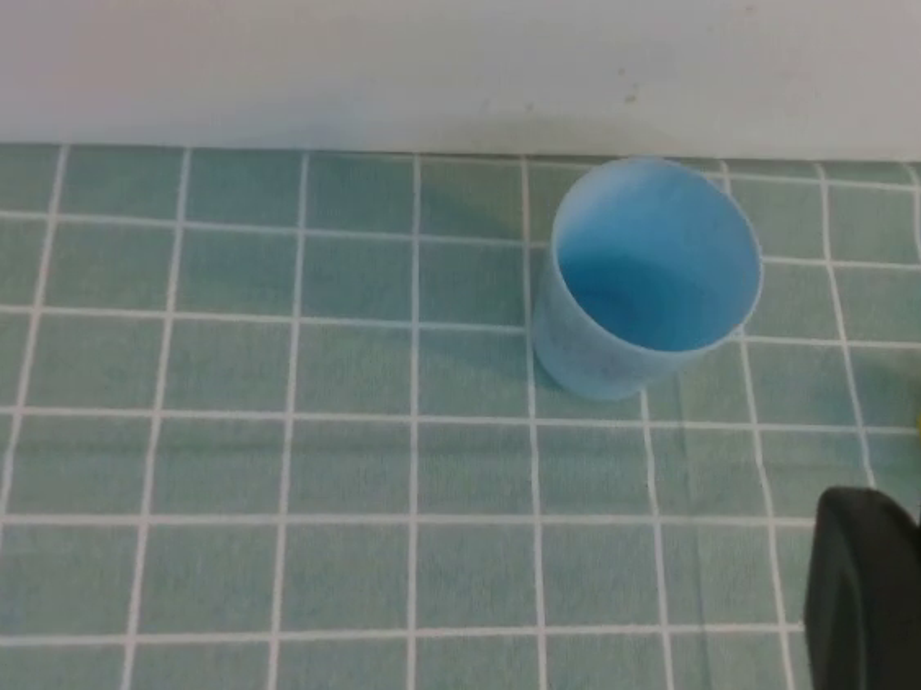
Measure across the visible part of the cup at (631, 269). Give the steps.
Actual size: about 8.3 cm
Endpoints: (579, 180), (684, 361)
Apparent size = sqrt((684 - 579)^2 + (361 - 180)^2) = 209 px
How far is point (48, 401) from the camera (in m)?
0.40
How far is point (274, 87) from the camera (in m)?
0.41
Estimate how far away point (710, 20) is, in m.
0.40
